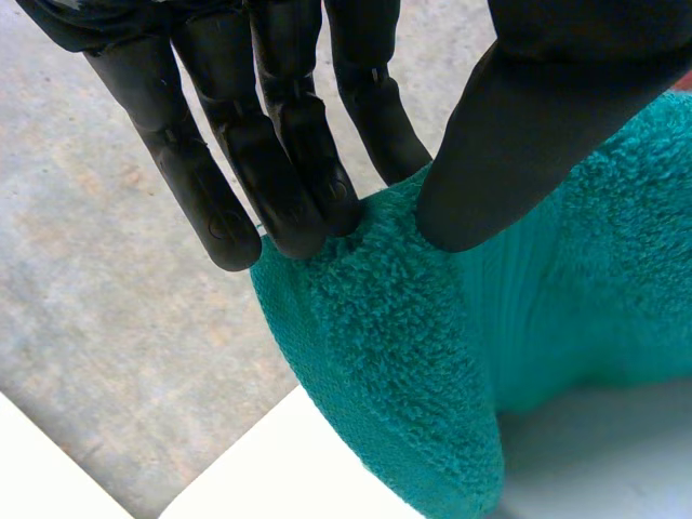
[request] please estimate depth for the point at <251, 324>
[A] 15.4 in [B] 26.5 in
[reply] [B]
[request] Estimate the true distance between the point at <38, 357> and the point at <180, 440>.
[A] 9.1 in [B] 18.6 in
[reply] [A]
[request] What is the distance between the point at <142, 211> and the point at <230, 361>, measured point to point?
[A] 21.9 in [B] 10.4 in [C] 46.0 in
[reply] [B]
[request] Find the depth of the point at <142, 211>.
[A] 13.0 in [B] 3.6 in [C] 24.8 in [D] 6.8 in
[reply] [C]
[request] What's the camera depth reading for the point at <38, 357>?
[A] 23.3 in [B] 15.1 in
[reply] [A]
